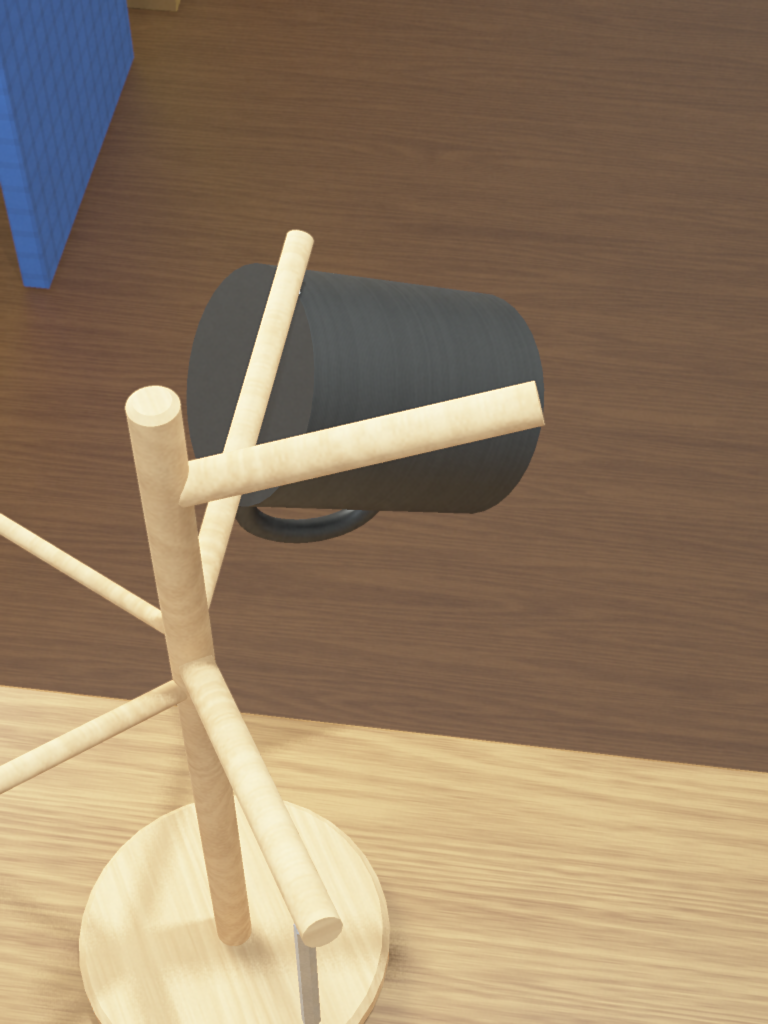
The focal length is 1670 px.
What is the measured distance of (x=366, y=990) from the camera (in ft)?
2.21

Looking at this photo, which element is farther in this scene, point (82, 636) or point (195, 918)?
point (82, 636)

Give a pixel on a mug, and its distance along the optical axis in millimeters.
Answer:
(358, 377), 588 millimeters

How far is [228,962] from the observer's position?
0.68 m

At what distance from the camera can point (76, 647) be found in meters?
1.71

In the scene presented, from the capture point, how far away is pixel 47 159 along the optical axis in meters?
1.97

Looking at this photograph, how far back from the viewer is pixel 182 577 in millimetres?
487

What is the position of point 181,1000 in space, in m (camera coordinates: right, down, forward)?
(-0.082, 0.197, 0.672)

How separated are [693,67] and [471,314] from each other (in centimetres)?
181.2

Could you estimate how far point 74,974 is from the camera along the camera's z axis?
69.3cm

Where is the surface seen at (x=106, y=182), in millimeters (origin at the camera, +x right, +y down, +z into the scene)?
(-360, -427, 2161)

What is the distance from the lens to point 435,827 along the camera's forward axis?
73.6 cm

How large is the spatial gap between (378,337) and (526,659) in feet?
3.73

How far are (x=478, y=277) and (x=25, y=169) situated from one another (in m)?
0.56

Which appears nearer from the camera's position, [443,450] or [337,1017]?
[443,450]

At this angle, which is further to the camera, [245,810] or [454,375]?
[454,375]

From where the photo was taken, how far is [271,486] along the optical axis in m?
0.46

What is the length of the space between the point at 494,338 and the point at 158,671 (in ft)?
3.67
